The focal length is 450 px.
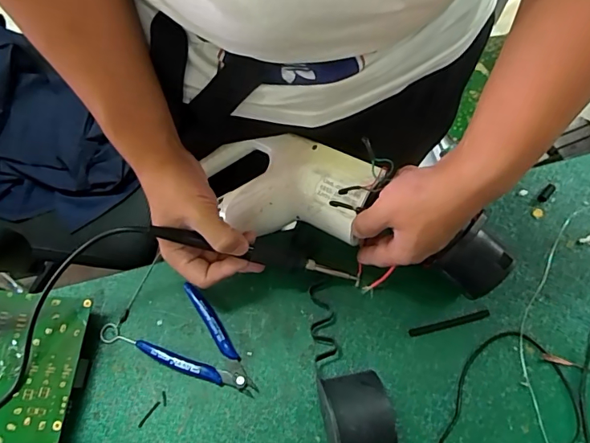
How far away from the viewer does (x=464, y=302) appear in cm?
45.4

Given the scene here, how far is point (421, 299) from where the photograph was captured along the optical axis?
464mm

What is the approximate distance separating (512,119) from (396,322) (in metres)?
0.24

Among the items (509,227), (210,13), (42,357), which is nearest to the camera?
(210,13)

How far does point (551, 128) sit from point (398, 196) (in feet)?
0.36

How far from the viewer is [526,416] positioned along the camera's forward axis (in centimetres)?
42.3

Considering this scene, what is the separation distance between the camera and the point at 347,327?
1.488 feet

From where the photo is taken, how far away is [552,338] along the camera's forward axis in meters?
0.45

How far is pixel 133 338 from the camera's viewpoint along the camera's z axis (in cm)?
45.3

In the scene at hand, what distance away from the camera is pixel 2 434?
1.283ft

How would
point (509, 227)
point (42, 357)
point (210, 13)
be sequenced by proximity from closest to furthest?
point (210, 13) < point (42, 357) < point (509, 227)

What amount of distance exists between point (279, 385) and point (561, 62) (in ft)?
1.13

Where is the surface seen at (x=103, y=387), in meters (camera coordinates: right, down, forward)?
(-0.189, 0.163, 0.438)

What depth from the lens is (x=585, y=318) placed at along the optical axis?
45.6 cm

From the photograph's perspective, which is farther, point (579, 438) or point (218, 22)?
point (579, 438)

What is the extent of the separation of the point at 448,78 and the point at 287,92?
0.20 meters

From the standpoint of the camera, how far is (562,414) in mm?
424

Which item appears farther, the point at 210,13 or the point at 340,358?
the point at 340,358

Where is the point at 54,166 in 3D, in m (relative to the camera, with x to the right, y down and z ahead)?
(-0.450, -0.102, 0.828)

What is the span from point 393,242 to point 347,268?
0.09 meters

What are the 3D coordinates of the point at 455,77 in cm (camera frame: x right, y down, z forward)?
(17.1, -15.3, 49.0)

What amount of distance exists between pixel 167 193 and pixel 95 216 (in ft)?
1.71

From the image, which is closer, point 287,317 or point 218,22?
point 218,22
